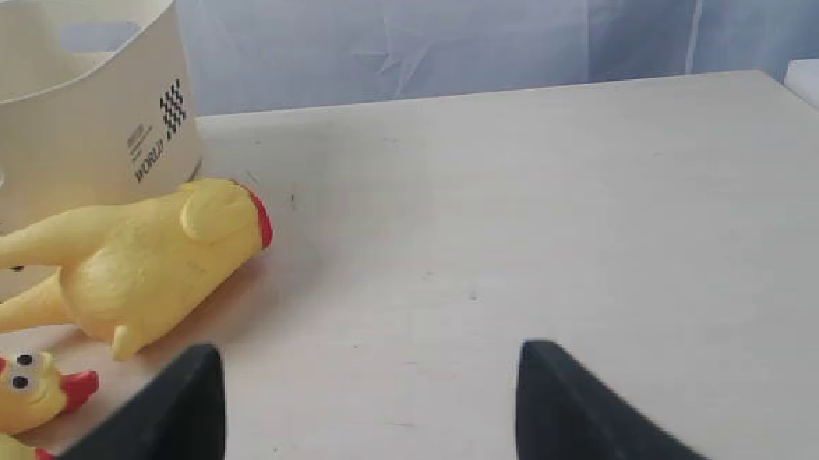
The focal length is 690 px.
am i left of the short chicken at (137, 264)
no

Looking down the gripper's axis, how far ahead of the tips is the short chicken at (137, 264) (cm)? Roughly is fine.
Looks like 24 centimeters.

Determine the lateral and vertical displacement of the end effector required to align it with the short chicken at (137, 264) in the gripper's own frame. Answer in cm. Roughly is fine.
Shift 12 centimeters left and 9 centimeters down.

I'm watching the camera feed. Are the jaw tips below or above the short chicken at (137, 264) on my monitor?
The jaw tips appear below the short chicken at (137, 264) in the image.

